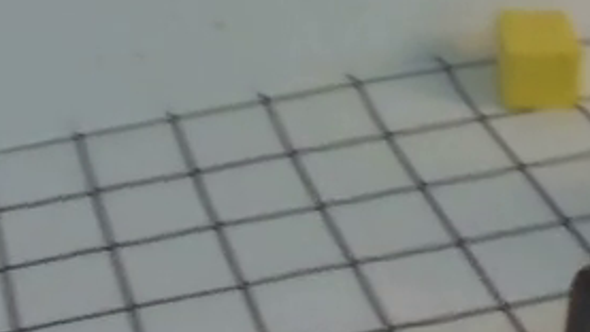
the yellow block at <535, 41> physical width: 0.039 m.
the yellow block at <535, 41> z-depth: 0.646 m.
